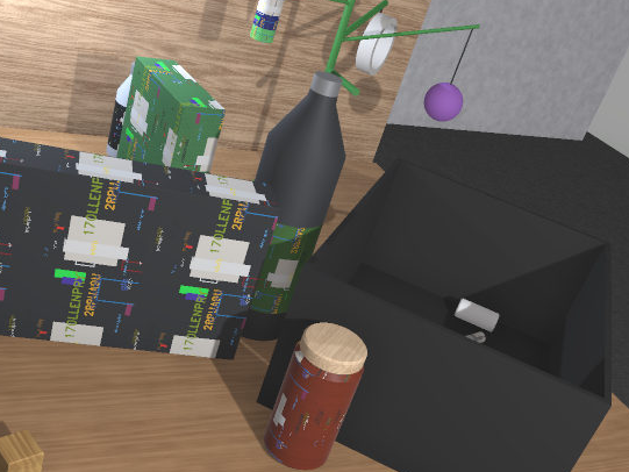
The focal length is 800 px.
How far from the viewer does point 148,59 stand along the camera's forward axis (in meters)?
1.030

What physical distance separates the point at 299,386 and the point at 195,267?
0.174 meters

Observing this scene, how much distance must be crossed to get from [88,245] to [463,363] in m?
0.374

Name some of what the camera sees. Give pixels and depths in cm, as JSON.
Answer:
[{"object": "cube", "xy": [16, 459], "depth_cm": 63.0}, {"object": "battery", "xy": [266, 18], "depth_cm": 109.1}, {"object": "box", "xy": [119, 251], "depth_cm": 78.2}]

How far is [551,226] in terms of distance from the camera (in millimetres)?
1071

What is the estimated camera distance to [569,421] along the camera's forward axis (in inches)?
28.59

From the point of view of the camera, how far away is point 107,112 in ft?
4.301

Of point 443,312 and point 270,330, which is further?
point 443,312

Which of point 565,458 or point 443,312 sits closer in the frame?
point 565,458

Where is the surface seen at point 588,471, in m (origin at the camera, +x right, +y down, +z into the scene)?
(0.307, 0.264, 0.904)

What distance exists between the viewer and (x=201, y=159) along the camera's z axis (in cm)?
97.2

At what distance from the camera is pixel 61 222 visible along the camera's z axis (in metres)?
0.752

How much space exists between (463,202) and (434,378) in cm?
39.7

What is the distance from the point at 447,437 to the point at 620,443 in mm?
315

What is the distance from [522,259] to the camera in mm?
1100

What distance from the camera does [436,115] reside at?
3.884ft

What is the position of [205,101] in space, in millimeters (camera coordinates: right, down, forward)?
(-131, -161, 955)
